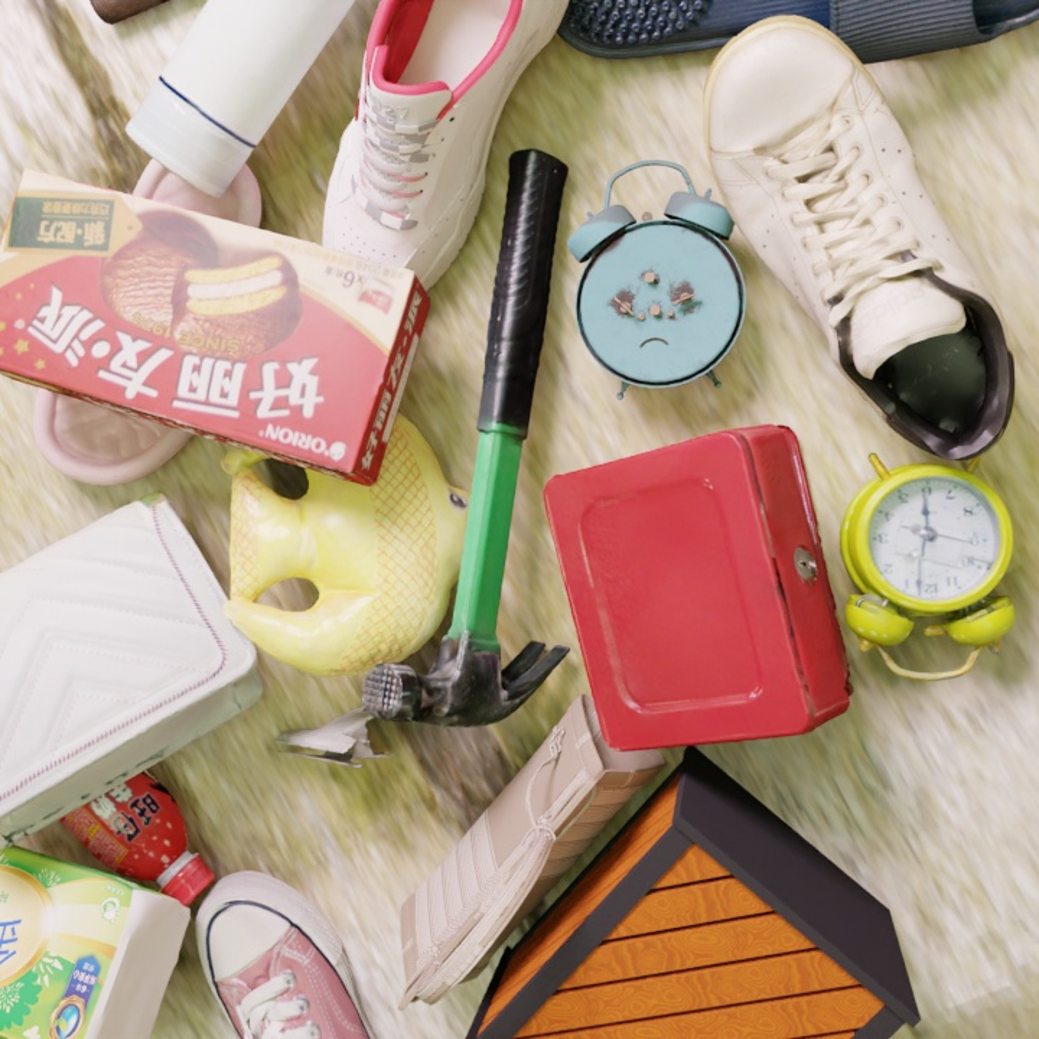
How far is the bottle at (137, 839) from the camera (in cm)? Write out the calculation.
Edges: (95, 798), (195, 902)
Actual size across the view ≈ 9.1 cm
Apparent size = √((195 − 95)² + (902 − 798)²) = 144 px
Focal length ≈ 1320 px
Depth = focal length × actual size ÷ apparent size = 1320 × 9.1 ÷ 144 = 83.4 cm
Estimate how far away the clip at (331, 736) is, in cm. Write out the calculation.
Edges: (278, 748), (374, 716)
Actual size across the view ≈ 6.1 cm
Apparent size = √((374 − 278)² + (748 − 716)²) = 101 px
Depth = focal length × actual size ÷ apparent size = 1320 × 6.1 ÷ 101 = 79.7 cm
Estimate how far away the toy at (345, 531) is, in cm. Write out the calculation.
Edges: (402, 415), (402, 661)
Actual size across the view ≈ 14.1 cm
Apparent size = 661 − 415 = 246 px
Depth = focal length × actual size ÷ apparent size = 1320 × 14.1 ÷ 246 = 75.7 cm
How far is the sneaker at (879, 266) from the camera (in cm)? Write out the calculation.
Edges: (747, 27), (969, 459)
Actual size across the view ≈ 23.3 cm
Apparent size = √((969 − 747)² + (459 − 27)²) = 486 px
Depth = focal length × actual size ÷ apparent size = 1320 × 23.3 ÷ 486 = 63.3 cm
